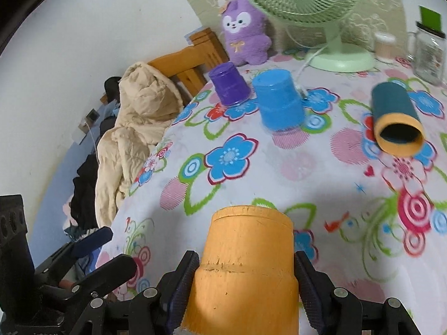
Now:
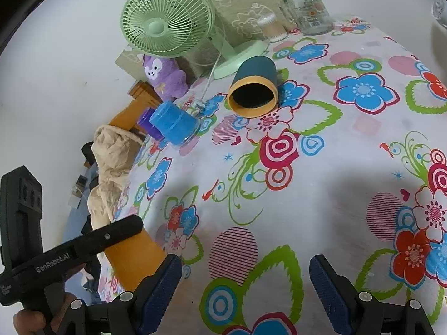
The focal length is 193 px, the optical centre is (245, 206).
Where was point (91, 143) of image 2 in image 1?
[119, 78]
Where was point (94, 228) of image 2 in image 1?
[100, 180]
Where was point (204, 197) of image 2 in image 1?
[328, 228]
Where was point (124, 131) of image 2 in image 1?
[163, 76]
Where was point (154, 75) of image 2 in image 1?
[234, 29]
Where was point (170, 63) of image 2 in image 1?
[260, 24]
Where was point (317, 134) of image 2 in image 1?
[444, 212]
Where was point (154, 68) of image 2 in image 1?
[239, 21]
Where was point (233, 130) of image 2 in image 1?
[362, 154]
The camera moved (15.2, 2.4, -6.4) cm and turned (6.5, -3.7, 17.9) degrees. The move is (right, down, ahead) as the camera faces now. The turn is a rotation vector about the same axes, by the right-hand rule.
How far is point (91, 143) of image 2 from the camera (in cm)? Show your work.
Same point in image 1: (119, 78)
Lens distortion: too large to triangulate
Depth by eye ≈ 81.2 cm
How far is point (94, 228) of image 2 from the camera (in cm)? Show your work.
Same point in image 1: (100, 180)
Lens distortion: too large to triangulate
Depth by eye ≈ 53.2 cm
